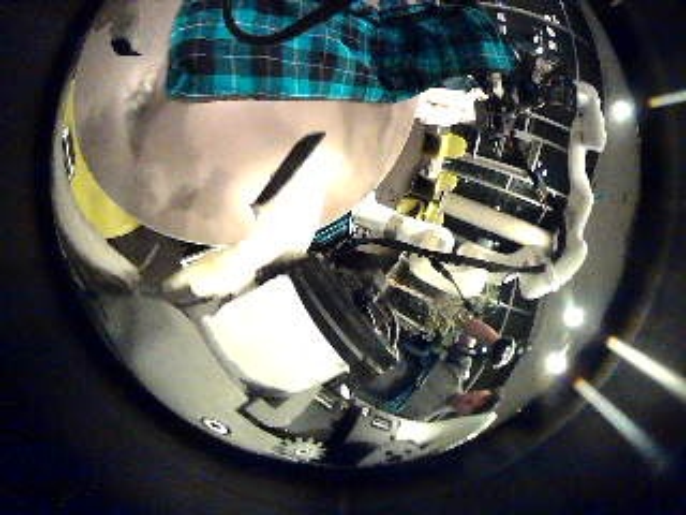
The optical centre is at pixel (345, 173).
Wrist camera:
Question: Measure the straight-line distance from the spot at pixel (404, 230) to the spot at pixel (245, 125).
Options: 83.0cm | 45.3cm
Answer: 45.3cm

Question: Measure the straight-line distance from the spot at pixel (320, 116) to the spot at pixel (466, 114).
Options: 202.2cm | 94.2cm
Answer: 94.2cm

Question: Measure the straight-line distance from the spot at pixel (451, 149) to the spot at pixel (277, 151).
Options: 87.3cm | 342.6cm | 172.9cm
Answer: 342.6cm

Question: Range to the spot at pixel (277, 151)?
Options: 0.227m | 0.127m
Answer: 0.227m

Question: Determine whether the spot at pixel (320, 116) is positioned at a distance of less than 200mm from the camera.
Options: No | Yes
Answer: No

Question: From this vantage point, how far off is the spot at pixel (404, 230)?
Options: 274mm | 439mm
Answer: 439mm

